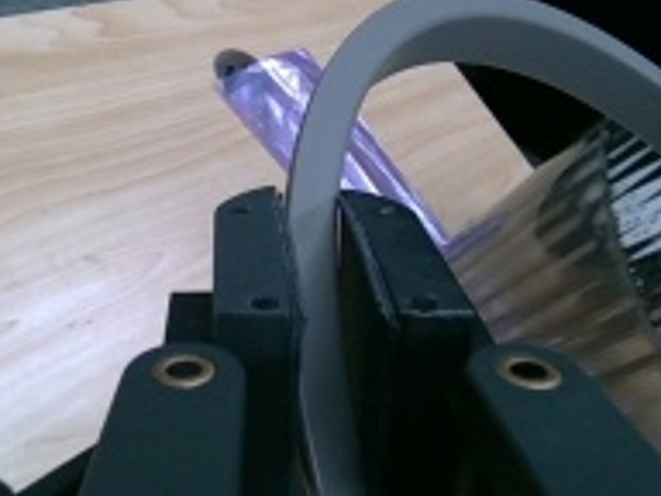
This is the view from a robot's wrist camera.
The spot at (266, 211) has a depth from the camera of 4.0 inches.
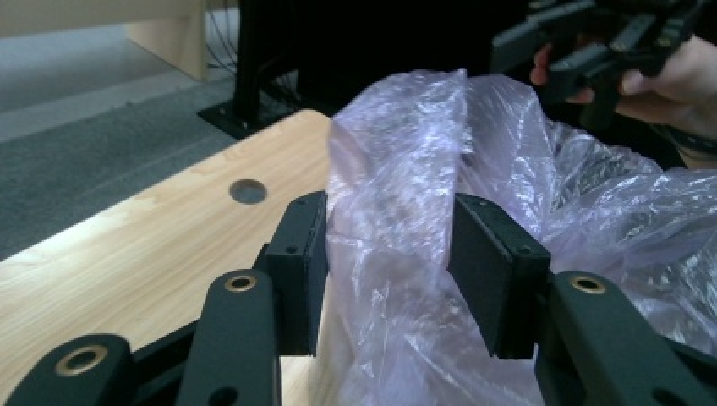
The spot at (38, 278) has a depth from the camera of 13.4 inches.
